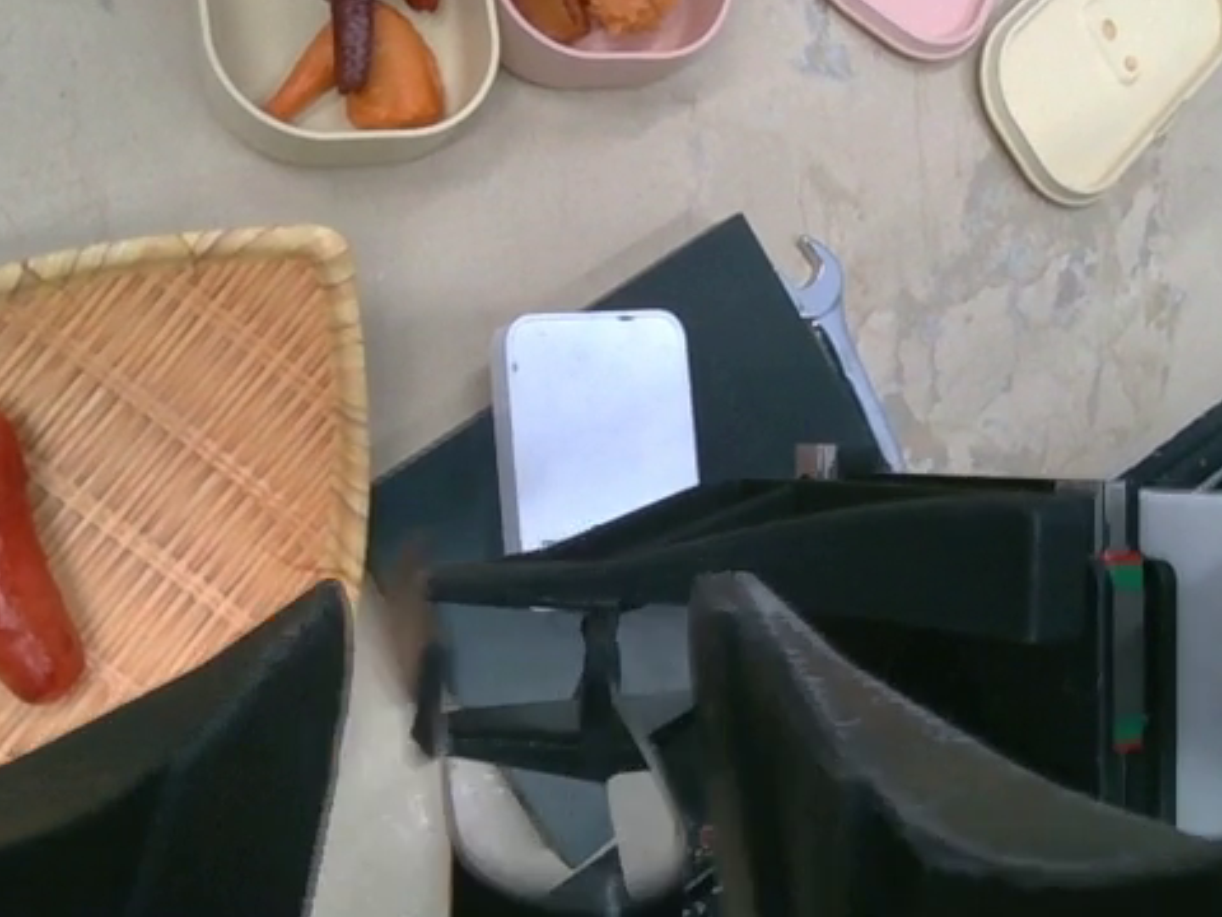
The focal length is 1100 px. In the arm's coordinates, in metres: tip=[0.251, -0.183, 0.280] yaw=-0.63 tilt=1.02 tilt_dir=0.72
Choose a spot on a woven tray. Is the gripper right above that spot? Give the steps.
Woven tray: pixel (164, 352)
Where the gripper would land: (432, 578)
Offset right in the image ≈ -0.055 m
Offset up in the image ≈ 0.072 m
Image right, in the arm's axes = (cos(yaw), sin(yaw)) = (cos(-0.63), sin(-0.63)) = (0.808, -0.589)
Image up, in the arm's axes = (-sin(yaw), cos(yaw)) = (0.589, 0.808)
Move = offset right * image right + offset up * image up = -0.055 * (0.808, -0.589) + 0.072 * (0.589, 0.808) = (-0.002, 0.091) m
New position = tip + move = (0.251, -0.183) + (-0.002, 0.091) = (0.249, -0.092) m
Distance to move = sqrt((-0.002)^2 + 0.091^2) = 0.091 m
Lined up (within 0.02 m)? 0.091 >= 0.02, so no
